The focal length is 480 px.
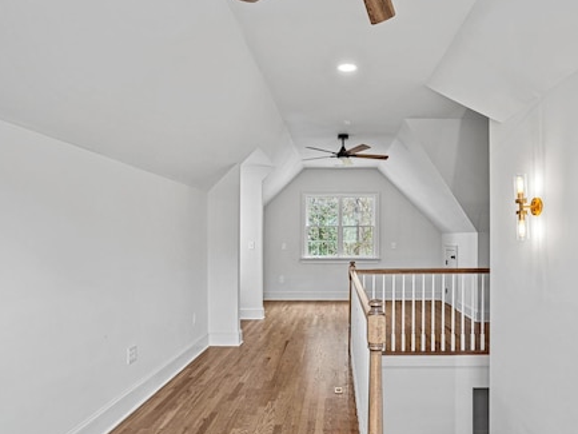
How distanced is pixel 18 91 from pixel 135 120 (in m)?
1.04

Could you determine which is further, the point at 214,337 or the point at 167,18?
the point at 214,337

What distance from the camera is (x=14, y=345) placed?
2629 millimetres

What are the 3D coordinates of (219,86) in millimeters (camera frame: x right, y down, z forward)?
(-513, -987, 3716)

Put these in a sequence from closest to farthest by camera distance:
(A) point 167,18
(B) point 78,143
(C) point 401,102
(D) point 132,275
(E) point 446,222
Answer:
(A) point 167,18 < (B) point 78,143 < (D) point 132,275 < (C) point 401,102 < (E) point 446,222

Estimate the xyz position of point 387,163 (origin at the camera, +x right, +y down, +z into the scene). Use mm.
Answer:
(1786, -961, 8529)

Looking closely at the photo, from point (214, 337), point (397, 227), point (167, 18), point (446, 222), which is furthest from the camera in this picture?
point (397, 227)

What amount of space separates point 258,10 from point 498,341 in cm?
307

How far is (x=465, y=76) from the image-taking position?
3.59 metres

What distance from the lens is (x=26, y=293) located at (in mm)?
2730

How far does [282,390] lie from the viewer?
14.5 ft

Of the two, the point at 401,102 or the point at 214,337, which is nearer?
the point at 401,102

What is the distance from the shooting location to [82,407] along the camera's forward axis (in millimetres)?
3286

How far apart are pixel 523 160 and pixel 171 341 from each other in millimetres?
3676

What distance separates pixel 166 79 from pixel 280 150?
3861 millimetres

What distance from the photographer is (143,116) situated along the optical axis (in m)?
3.43

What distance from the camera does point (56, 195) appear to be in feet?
9.88

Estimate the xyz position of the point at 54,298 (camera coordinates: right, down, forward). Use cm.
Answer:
(-137, 48, 298)

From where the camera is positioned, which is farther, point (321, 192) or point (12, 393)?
point (321, 192)

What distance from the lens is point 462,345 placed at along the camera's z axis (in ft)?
14.6

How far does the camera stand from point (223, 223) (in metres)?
6.19

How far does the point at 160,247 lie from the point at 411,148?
3.50 metres

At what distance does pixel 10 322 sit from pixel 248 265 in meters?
5.59
